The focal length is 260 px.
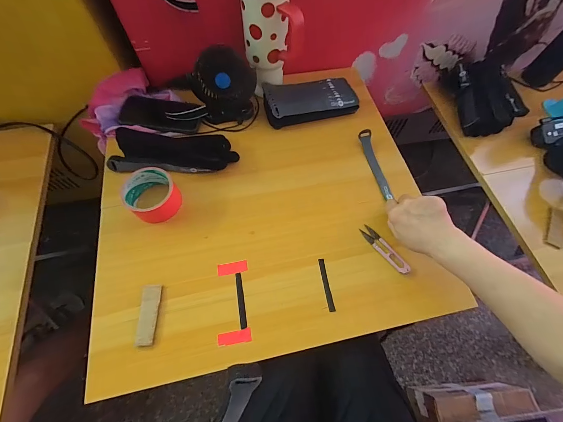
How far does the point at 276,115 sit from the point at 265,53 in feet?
0.379

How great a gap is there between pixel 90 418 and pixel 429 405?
0.971m

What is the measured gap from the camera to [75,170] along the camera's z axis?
69.4cm

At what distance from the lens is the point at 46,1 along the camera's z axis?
55.1 centimetres

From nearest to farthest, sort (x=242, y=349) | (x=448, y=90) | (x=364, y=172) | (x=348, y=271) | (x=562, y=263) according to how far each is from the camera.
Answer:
(x=242, y=349)
(x=348, y=271)
(x=364, y=172)
(x=448, y=90)
(x=562, y=263)

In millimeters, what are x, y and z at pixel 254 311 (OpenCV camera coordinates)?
(-43, 158, 407)

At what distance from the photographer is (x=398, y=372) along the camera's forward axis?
869mm

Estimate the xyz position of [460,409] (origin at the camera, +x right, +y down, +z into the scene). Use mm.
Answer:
(467, 521, 680)

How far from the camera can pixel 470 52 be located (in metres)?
0.698

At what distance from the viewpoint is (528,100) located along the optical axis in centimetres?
72.1

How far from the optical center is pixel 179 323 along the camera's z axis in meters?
0.399

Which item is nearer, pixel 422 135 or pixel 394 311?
pixel 394 311

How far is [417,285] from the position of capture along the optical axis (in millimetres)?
431

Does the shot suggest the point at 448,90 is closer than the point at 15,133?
No

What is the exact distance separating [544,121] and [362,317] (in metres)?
0.648

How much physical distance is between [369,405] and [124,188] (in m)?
0.525

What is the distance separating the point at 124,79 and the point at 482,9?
0.816 m

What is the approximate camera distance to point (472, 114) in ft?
1.982

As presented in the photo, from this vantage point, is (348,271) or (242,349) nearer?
(242,349)

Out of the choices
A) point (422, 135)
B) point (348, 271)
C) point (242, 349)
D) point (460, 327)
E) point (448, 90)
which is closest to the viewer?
point (242, 349)

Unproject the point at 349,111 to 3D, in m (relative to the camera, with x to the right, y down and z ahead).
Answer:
(0.150, -0.221, 0.576)

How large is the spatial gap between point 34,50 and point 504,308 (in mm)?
983

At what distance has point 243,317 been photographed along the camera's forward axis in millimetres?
402
